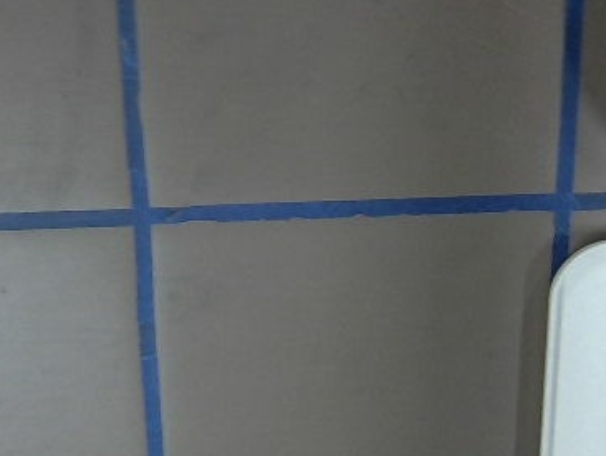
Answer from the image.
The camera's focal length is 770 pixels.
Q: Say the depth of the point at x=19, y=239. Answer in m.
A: Approx. 0.430 metres.
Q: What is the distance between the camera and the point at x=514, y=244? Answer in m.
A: Approx. 0.447 metres.
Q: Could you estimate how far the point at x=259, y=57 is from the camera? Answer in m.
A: Approx. 0.415 metres.
